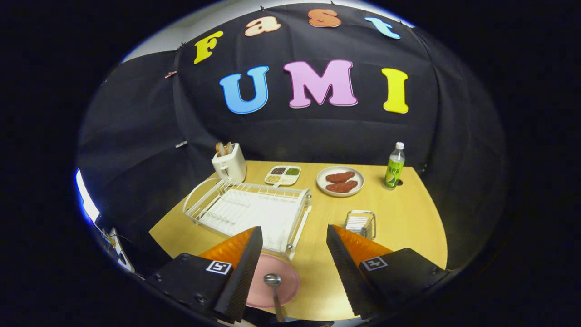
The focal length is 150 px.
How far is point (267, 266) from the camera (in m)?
0.301
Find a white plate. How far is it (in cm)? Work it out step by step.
Pixel: (336, 169)
Endpoints: (316, 181), (364, 181)
Size in pixels = 364 - 316 = 48 px
True size: about 20.2 cm
Depth = focal length * true size / size in pixels = 150 * 20.2 / 48 = 63.1 cm
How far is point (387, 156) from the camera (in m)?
0.734
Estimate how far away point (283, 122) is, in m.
0.768
